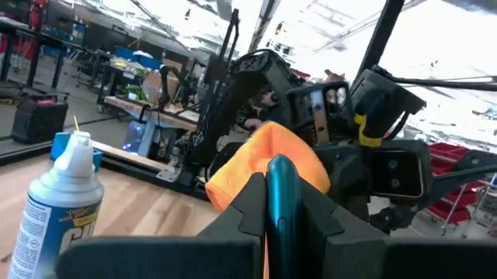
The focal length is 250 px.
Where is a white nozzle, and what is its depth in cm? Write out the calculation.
Pixel: (73, 165)
Edge pixels: (73, 132), (73, 177)
Apparent span = 177 - 132 = 45 px
Actual span: about 4.6 cm
Depth = focal length * actual span / apparent span = 250 * 4.6 / 45 = 25.6 cm
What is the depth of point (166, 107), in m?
2.369
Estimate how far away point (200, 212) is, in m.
0.647
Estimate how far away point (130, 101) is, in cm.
223.9
